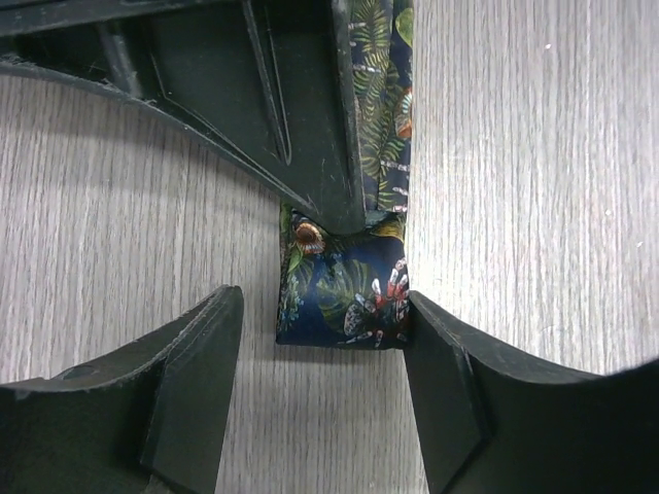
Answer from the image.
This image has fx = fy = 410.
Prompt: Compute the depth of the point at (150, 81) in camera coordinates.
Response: 109 mm

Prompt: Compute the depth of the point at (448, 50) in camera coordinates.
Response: 170 mm

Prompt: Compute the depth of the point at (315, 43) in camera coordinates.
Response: 98 mm

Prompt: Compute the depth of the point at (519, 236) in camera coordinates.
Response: 164 mm

